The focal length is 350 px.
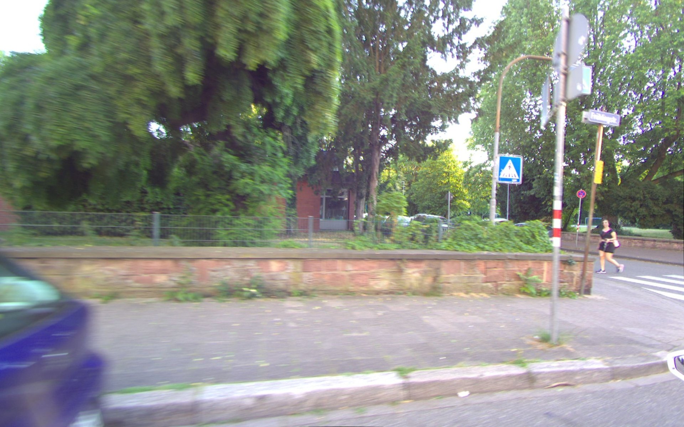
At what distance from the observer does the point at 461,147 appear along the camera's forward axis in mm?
43574

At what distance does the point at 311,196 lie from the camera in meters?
19.2

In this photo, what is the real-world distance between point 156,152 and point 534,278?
997 centimetres

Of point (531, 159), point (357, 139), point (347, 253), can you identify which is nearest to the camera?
point (347, 253)

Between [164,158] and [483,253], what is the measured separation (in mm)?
8874

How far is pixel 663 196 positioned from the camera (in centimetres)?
1970

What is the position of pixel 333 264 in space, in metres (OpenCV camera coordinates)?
(-0.17, 0.77, 5.72)

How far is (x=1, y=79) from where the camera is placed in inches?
204

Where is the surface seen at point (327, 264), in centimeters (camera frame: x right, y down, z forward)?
(-28, 75, 566)

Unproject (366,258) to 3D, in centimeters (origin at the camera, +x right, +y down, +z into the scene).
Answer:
(37, 68, 585)

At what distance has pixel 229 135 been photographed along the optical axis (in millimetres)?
7254

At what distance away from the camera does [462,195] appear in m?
48.0

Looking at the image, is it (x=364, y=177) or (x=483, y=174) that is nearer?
(x=364, y=177)

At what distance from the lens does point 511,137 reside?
22.9 metres

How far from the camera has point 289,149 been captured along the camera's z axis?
8.08 meters

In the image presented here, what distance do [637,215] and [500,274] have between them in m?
19.1

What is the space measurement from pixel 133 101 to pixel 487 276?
6368 mm

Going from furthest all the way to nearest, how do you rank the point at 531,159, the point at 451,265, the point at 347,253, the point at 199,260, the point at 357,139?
the point at 531,159, the point at 357,139, the point at 451,265, the point at 347,253, the point at 199,260

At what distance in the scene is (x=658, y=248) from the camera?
1628cm

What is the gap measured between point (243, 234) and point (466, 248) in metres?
4.23

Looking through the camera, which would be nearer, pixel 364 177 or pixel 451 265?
pixel 451 265

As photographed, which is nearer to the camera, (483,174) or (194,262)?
(194,262)

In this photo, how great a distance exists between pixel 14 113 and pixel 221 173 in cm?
300
